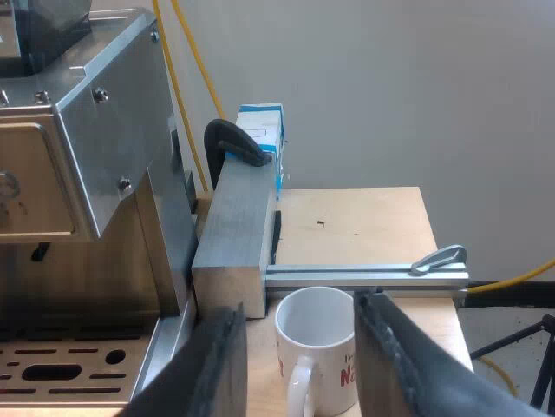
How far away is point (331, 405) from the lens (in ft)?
1.631

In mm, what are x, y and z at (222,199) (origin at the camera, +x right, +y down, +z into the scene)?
(-83, -25, 702)

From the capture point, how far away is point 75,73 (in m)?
0.369

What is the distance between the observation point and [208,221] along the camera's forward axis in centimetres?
65.6

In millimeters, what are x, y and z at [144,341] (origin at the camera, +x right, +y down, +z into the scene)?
(-139, 122, 526)

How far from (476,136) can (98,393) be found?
1.211 m

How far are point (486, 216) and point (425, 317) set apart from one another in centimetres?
103.1

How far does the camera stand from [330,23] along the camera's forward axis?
4.192 ft

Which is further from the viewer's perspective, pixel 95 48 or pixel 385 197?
pixel 385 197

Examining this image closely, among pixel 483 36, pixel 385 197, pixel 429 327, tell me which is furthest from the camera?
pixel 483 36

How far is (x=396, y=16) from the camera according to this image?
126.0 cm

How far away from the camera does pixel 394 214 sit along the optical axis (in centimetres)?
79.4

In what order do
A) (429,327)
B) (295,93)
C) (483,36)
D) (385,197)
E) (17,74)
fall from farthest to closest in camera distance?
(295,93) > (483,36) > (385,197) > (429,327) > (17,74)

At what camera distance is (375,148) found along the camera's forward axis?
4.763 ft

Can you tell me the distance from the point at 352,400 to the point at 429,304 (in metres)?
0.174

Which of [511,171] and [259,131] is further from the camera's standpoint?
[511,171]

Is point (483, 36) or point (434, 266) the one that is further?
point (483, 36)

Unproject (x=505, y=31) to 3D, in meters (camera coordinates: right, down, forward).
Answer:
(0.519, -0.439, 1.261)

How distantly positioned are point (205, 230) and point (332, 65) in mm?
829

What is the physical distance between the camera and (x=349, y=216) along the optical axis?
796 millimetres

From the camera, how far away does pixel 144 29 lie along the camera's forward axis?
0.474 meters

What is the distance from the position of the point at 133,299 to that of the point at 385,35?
98.5 cm

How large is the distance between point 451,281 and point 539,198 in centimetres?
102.3
